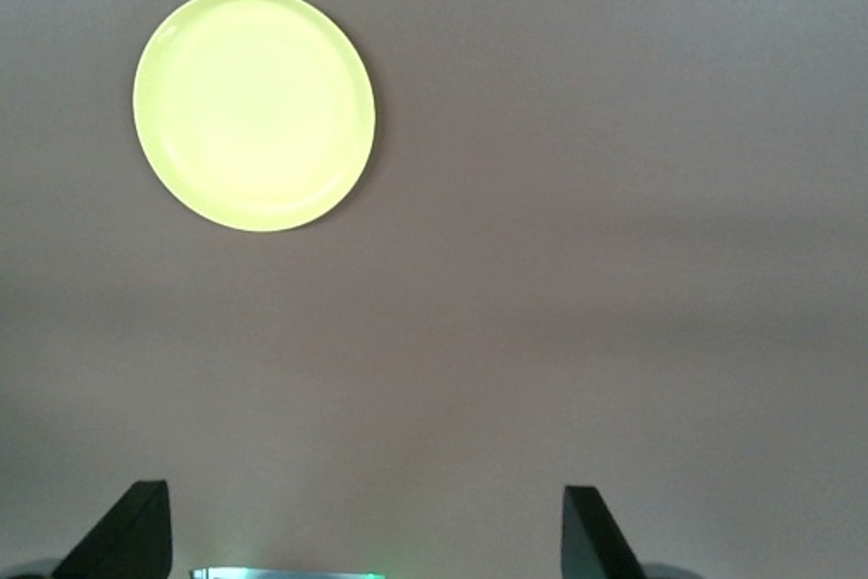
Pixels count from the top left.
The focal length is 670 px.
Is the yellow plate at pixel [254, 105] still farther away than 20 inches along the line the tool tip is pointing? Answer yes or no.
no
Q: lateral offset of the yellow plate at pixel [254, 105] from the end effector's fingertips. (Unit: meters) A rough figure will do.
left by 0.11 meters
